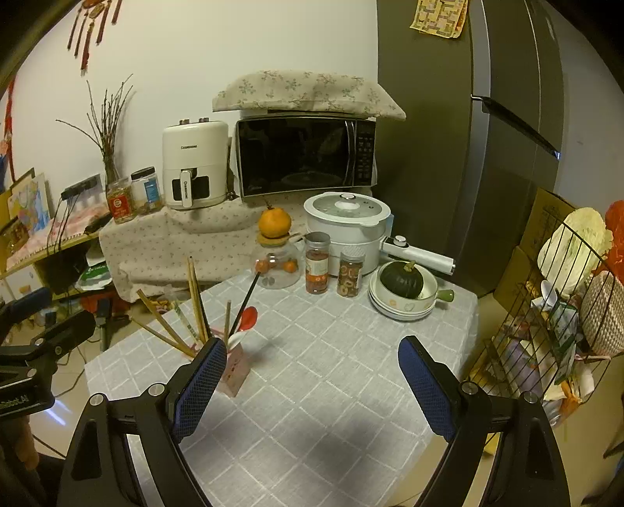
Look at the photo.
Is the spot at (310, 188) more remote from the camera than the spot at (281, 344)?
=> yep
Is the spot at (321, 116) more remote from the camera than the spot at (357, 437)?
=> yep
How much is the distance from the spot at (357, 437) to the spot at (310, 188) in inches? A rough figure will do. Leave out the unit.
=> 27
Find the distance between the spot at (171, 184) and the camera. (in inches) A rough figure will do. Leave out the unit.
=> 25
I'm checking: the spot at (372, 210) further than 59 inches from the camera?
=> nope
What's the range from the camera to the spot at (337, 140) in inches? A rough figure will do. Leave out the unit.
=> 26
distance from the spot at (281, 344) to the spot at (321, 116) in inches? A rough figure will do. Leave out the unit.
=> 25
